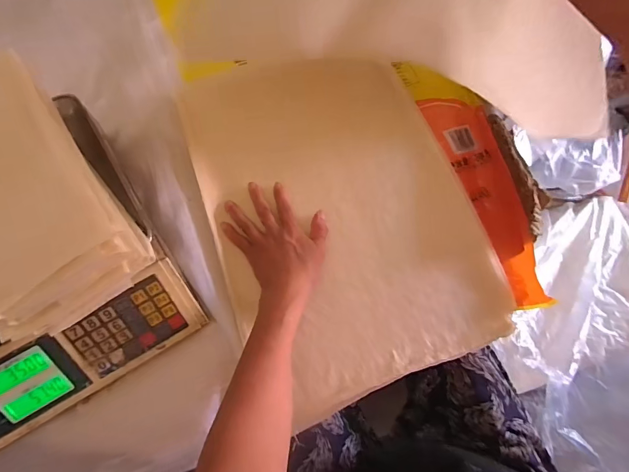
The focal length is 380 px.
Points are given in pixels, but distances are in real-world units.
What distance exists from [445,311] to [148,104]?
510mm

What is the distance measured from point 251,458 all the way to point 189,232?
275 mm

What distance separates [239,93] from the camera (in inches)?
22.82

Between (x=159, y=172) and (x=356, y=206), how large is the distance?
27.2cm

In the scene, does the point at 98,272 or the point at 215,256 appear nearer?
the point at 98,272

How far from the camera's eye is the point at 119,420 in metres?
0.430

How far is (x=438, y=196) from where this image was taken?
504 mm

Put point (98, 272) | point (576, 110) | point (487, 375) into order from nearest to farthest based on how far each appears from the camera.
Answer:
point (576, 110) < point (98, 272) < point (487, 375)

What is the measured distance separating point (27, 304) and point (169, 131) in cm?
31.4

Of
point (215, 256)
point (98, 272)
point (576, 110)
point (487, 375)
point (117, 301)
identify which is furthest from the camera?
point (487, 375)

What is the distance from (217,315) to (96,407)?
0.162 meters

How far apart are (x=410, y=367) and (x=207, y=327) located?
0.247 metres

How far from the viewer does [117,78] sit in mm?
584

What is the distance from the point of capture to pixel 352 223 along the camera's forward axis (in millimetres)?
506

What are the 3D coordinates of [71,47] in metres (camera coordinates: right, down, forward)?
(-0.389, -0.302, 0.611)

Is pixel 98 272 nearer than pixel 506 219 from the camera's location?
Yes

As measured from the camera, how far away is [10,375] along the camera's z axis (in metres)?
0.390

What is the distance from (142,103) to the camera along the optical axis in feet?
1.850

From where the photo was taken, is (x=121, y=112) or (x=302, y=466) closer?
(x=302, y=466)

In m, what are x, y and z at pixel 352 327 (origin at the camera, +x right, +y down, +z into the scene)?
(0.047, 0.114, 0.474)

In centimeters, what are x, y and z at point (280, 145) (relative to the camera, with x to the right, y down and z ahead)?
(-4.9, -13.2, 55.8)

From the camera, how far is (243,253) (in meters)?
0.480

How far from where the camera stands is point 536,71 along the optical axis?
0.934ft
